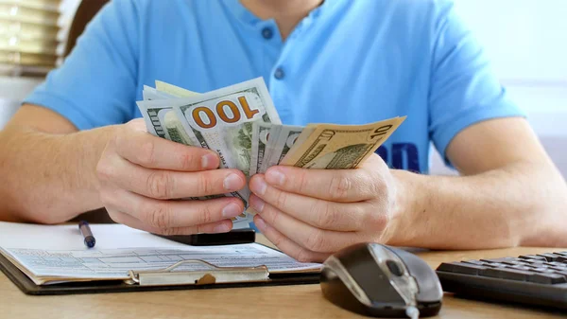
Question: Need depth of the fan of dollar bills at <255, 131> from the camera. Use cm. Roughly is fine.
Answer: 73

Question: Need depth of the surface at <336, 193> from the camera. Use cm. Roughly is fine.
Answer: 75

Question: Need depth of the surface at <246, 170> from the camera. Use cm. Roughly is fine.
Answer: 77

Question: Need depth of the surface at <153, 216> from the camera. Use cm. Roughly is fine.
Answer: 79

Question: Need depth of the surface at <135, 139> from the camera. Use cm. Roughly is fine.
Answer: 76

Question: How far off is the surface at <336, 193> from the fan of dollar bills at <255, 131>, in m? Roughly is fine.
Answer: 0.08

